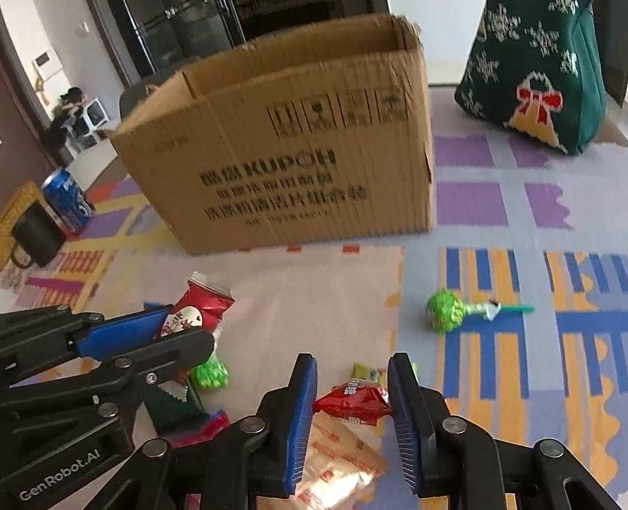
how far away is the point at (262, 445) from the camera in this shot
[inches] I'd estimate 2.8in.
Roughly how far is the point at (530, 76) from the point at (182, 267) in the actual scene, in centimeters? Close to 39.5cm.
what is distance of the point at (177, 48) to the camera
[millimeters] Close to 1476mm.
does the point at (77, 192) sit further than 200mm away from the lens Yes
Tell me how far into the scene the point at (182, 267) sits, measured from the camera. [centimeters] Roughly 31.2cm.
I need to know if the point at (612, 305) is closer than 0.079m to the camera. No
